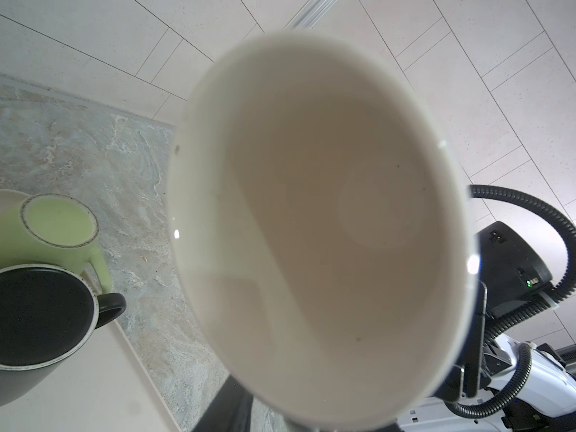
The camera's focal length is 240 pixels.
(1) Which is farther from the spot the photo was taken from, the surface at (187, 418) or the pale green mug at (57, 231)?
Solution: surface at (187, 418)
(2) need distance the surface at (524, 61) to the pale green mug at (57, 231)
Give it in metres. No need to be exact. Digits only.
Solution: 0.88
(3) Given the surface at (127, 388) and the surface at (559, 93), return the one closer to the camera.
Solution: surface at (127, 388)
